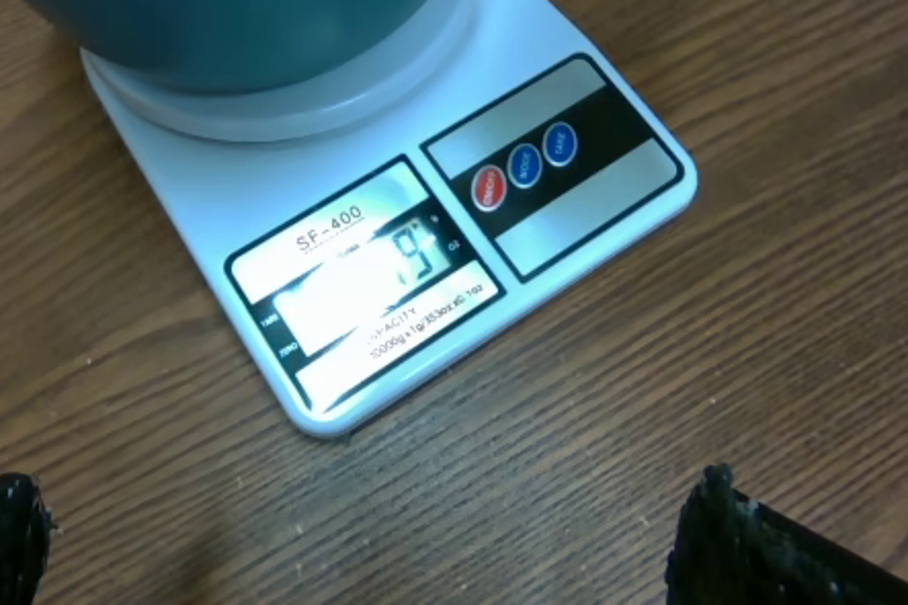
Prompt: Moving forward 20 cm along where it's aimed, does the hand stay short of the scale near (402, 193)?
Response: no

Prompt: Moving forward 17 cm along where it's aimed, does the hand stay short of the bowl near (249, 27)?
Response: no

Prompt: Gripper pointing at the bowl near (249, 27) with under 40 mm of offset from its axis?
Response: no

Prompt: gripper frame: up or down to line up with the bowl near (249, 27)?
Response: up

